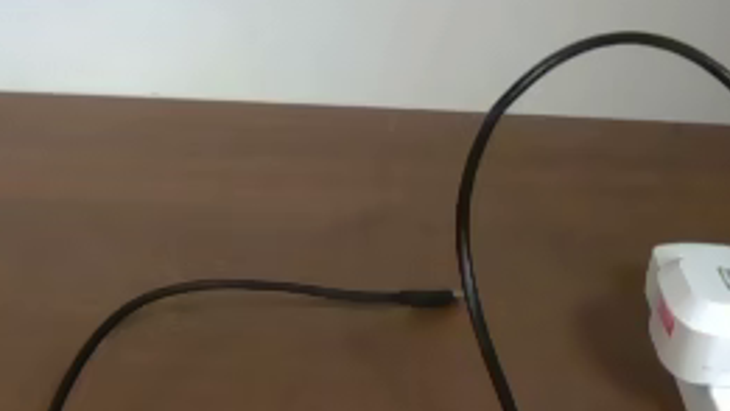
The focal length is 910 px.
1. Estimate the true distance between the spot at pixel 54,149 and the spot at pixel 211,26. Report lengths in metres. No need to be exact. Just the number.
0.13
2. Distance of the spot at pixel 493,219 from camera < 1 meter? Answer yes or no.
yes
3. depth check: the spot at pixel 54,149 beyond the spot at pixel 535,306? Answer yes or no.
yes
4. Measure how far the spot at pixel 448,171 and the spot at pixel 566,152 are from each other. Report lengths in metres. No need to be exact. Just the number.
0.08
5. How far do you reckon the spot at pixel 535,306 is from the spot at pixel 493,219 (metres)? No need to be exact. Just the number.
0.08
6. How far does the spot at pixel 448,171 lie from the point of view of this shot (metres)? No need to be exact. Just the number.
0.54
